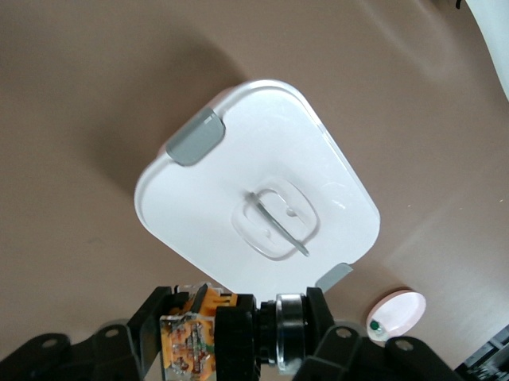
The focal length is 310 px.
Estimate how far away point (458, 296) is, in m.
0.909
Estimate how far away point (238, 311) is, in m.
0.132
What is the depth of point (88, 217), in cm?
48.6
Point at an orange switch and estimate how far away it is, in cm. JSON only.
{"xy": [195, 341], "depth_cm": 13.0}
